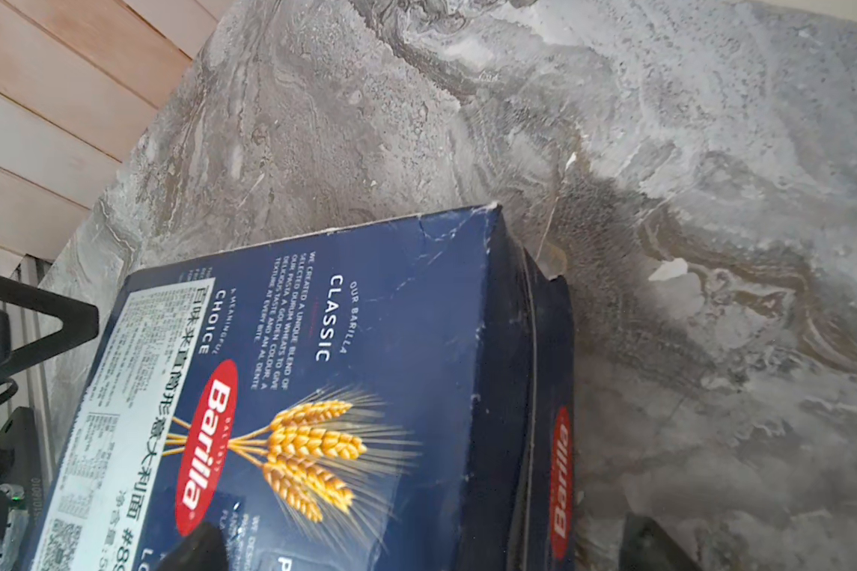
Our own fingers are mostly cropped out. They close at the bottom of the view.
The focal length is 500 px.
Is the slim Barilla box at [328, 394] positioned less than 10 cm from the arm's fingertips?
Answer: Yes.
